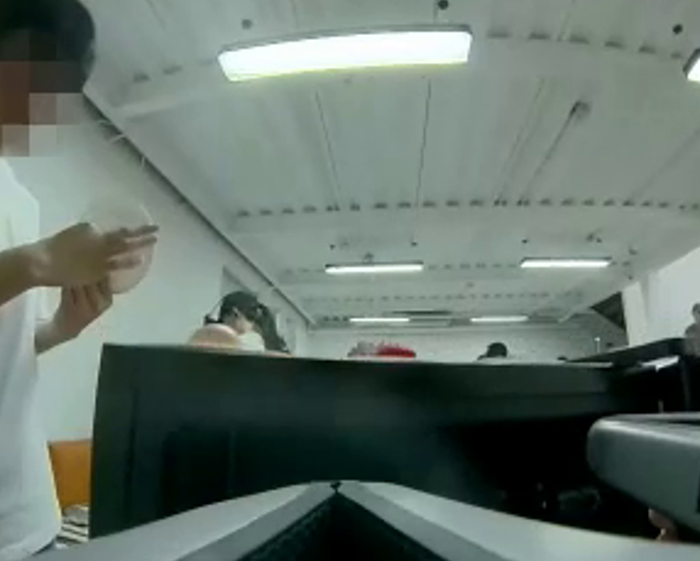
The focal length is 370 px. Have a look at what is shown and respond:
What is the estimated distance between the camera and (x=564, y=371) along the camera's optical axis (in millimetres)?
205

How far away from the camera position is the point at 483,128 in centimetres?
255.5

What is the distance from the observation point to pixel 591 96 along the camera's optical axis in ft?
7.005

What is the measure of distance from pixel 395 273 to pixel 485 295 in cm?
121.9

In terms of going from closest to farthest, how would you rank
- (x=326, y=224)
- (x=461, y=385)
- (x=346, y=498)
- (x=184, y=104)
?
(x=346, y=498), (x=461, y=385), (x=184, y=104), (x=326, y=224)

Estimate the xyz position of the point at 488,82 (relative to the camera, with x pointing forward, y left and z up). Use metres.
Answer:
(2.139, -0.875, 1.260)

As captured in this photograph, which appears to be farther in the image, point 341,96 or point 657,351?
point 341,96

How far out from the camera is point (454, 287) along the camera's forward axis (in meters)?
4.626

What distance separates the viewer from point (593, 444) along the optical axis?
130mm

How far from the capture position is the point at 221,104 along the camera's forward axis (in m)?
2.299

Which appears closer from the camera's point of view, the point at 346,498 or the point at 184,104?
the point at 346,498

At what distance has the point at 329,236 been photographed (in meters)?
4.067

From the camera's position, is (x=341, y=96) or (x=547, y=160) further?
(x=547, y=160)

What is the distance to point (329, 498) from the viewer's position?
0.094 meters

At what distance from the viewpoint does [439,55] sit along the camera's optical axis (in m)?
1.519

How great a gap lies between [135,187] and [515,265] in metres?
4.226

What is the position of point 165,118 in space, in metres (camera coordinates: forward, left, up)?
(2.375, 1.307, 1.176)

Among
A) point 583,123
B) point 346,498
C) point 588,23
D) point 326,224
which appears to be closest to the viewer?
point 346,498

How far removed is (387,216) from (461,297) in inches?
66.54

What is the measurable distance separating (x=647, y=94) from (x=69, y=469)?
13.496ft

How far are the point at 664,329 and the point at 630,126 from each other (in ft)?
9.933

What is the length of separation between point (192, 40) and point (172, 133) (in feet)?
2.899

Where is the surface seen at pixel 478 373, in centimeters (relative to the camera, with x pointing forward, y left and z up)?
(19.0, -7.0, -5.0)
